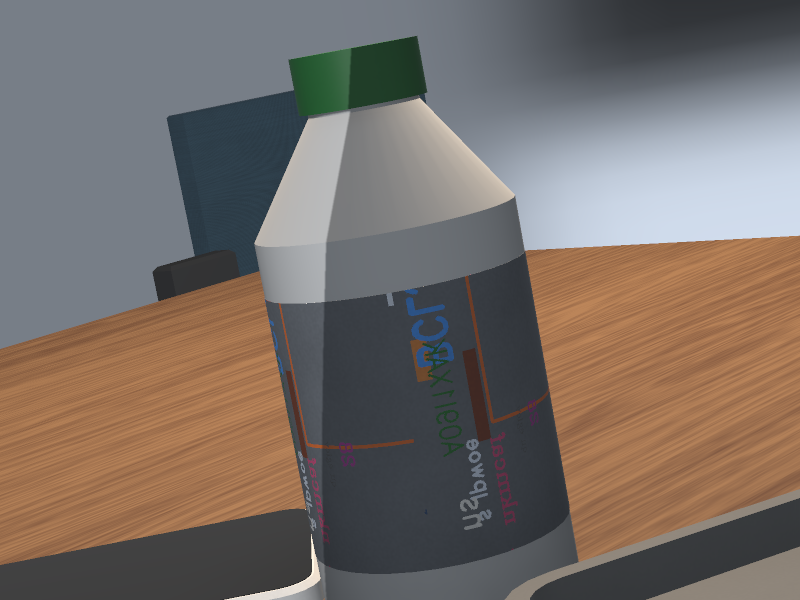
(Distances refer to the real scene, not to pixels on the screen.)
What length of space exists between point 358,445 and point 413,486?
0.015 m

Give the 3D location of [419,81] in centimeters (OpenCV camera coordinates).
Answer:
(0.4, -4.9, 38.5)

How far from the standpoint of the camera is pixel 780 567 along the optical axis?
0.374 m

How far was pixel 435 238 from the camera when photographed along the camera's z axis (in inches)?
14.51

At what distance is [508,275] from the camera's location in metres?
0.381

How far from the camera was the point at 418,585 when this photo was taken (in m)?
0.379

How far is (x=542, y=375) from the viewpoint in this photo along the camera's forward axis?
39.3 centimetres

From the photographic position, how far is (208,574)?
1.408 ft

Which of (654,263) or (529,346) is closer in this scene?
(529,346)

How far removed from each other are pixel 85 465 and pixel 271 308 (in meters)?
0.252

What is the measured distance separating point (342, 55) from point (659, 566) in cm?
13.1

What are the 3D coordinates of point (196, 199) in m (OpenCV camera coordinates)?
(-0.387, -0.191, 3.254)

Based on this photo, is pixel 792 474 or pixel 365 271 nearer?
pixel 365 271

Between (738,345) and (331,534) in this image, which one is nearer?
(331,534)

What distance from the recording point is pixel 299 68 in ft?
1.256

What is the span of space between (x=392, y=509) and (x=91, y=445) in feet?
0.981

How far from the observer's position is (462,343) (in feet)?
1.222
